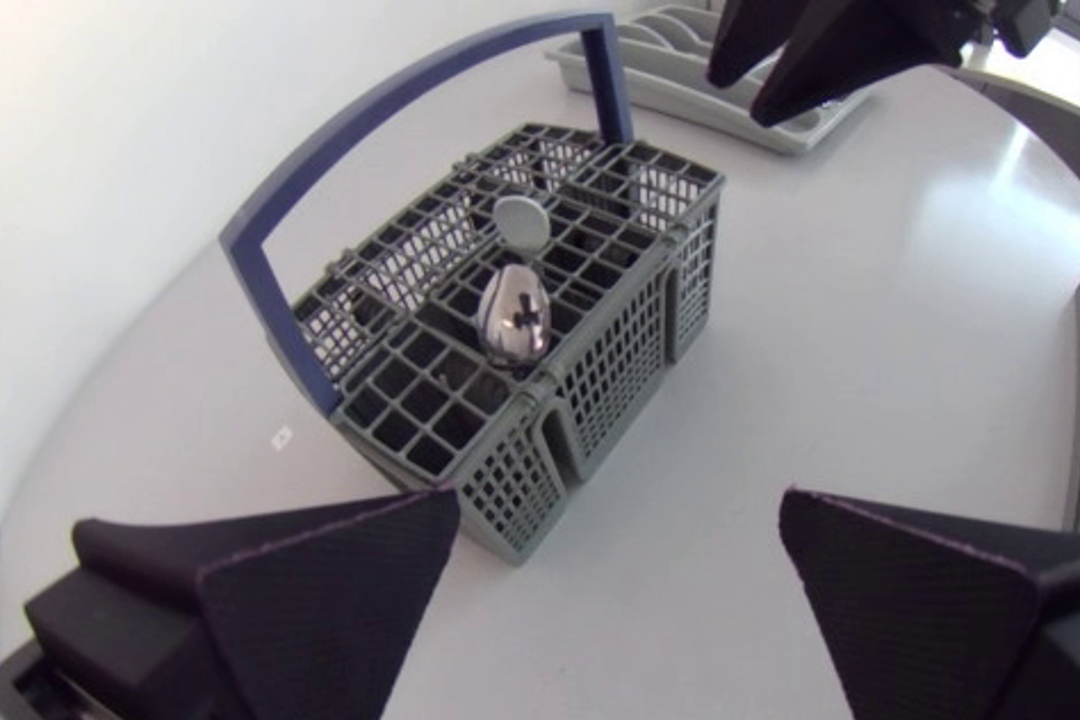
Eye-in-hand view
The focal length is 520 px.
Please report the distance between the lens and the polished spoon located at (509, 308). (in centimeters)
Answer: 18.8cm or so.
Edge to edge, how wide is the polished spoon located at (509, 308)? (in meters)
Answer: About 0.028m, judging by the image.
